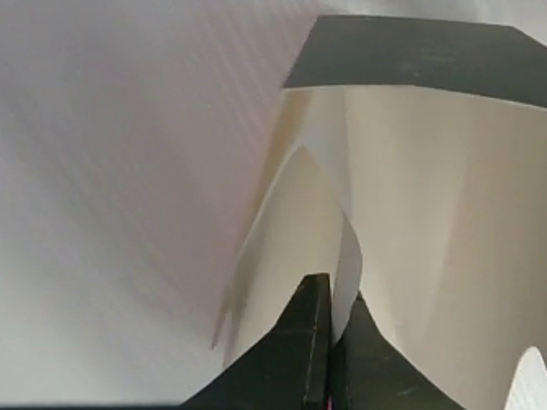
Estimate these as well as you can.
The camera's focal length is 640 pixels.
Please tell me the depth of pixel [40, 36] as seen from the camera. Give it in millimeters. Its depth is about 200 mm.
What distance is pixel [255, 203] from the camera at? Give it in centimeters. The camera is 22.1 cm from pixel [255, 203].
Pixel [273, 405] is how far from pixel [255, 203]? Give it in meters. Looks like 0.145 m.
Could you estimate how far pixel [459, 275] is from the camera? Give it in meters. Pixel [459, 275] sits about 0.219 m away.
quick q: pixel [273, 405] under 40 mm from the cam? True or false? false
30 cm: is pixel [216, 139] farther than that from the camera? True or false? false
